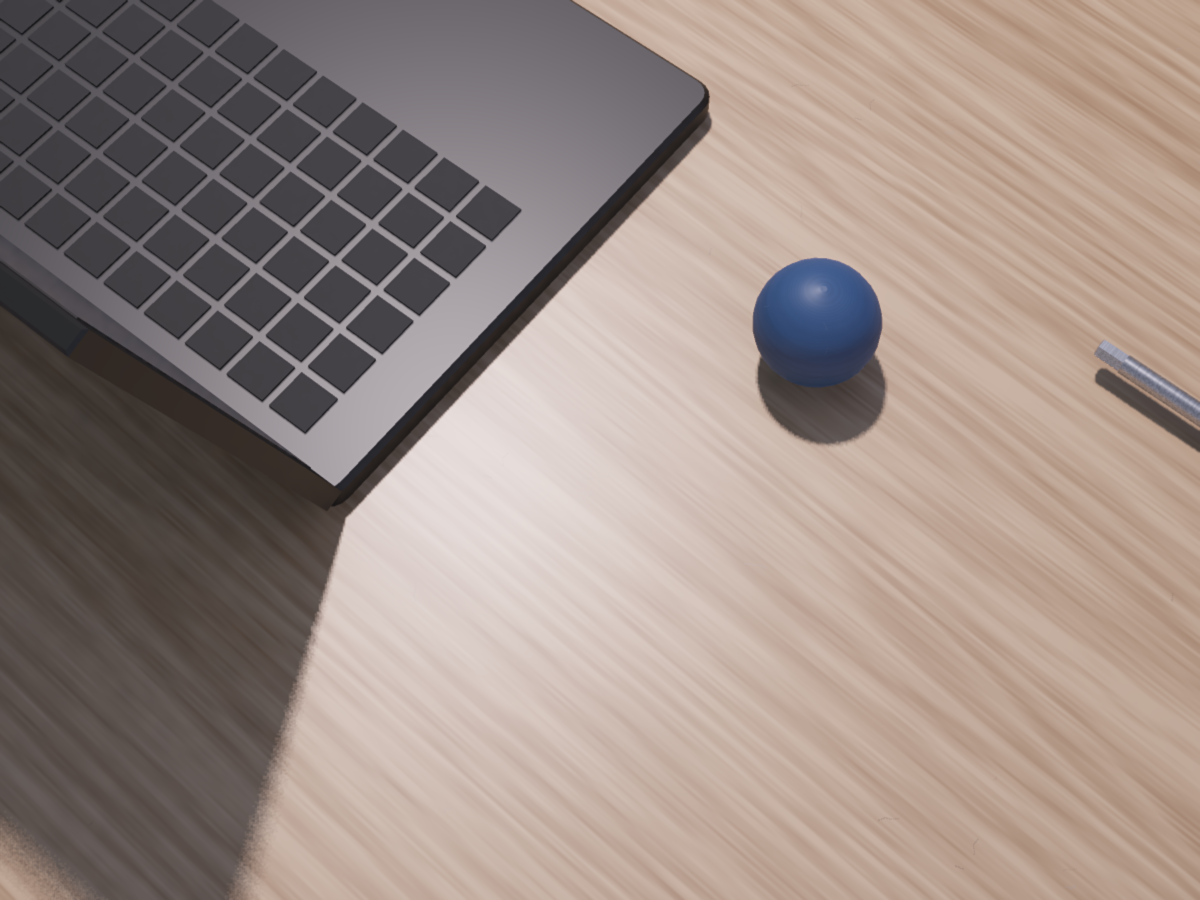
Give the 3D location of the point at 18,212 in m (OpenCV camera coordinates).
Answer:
(-0.201, -0.082, 0.687)

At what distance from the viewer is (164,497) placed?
652mm

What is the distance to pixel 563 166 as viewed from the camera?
0.698m

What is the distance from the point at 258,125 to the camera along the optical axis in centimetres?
70.4

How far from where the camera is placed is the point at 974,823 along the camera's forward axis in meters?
0.604

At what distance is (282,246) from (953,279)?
232 mm

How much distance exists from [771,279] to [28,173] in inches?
10.31

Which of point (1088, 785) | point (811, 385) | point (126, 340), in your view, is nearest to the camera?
point (126, 340)

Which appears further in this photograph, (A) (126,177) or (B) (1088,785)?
(A) (126,177)

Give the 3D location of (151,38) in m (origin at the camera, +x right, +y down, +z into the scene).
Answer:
(-0.163, -0.149, 0.722)

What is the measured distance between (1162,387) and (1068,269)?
0.060m

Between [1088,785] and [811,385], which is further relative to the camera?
[811,385]

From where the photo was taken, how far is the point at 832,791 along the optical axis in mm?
608

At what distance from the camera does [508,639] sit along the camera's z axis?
63.0cm

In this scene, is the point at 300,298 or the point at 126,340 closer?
the point at 126,340

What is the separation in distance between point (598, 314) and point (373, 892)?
0.693ft

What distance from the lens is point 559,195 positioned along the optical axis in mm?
692

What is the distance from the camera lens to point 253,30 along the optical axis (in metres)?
0.723

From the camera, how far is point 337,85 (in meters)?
0.712

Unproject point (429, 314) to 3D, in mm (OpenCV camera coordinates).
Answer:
(-57, -46, 670)

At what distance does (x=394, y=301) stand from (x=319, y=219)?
0.139ft

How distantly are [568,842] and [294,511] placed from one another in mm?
142

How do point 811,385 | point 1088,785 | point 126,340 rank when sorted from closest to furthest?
point 126,340 → point 1088,785 → point 811,385
